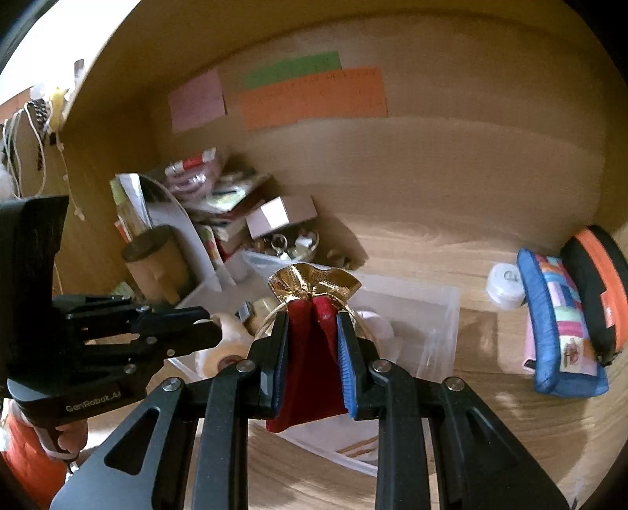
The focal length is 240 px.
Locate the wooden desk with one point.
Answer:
(523, 418)

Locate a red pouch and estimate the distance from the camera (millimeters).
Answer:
[310, 377], 109 millimeters

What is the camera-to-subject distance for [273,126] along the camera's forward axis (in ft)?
0.99

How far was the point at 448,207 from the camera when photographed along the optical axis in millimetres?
263

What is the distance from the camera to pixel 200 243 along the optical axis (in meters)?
0.31

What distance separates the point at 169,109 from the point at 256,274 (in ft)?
1.21

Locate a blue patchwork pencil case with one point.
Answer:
(557, 326)

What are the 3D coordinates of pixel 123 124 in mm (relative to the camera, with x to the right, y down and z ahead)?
(-378, -277, 322)

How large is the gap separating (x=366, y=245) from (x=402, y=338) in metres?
0.16

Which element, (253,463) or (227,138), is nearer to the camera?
(253,463)

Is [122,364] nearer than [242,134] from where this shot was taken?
Yes

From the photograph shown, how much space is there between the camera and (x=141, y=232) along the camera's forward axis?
1.115ft

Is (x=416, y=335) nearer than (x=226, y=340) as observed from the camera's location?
No

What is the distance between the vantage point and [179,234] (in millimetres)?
322

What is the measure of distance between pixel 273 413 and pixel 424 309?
19.0cm

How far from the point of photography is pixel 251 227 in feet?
1.07

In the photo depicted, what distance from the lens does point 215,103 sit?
30.6 centimetres

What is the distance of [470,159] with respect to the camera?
8.51 inches

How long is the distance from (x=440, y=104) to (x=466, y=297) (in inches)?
9.41

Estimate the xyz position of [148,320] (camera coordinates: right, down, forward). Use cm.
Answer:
(-10.2, 3.8, 12.5)
